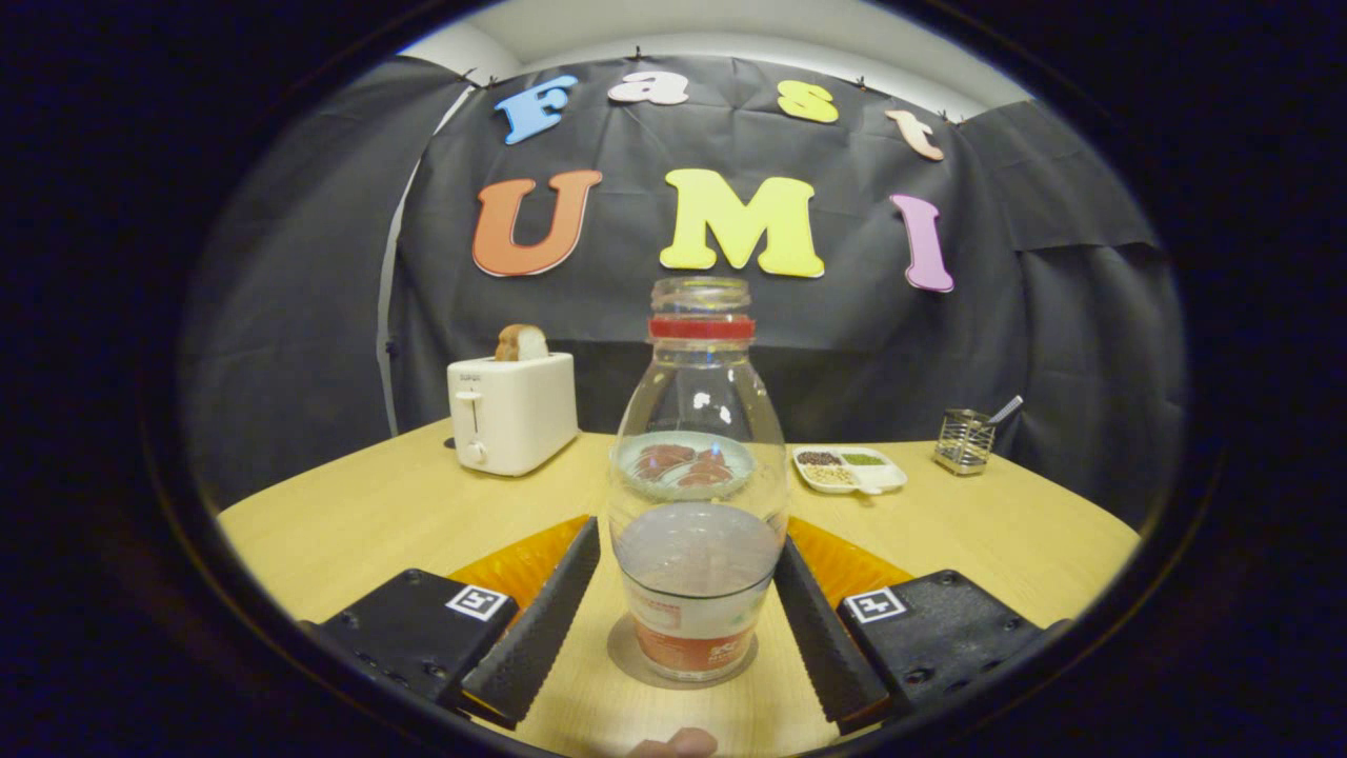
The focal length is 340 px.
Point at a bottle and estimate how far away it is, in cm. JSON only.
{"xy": [699, 451], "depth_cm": 9.4}
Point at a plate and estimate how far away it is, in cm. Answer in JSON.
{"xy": [661, 487], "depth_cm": 9.5}
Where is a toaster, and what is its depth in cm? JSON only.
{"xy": [511, 396], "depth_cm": 38.0}
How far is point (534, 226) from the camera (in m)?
0.635
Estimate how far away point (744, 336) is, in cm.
10.0
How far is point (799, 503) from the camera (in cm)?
36.0
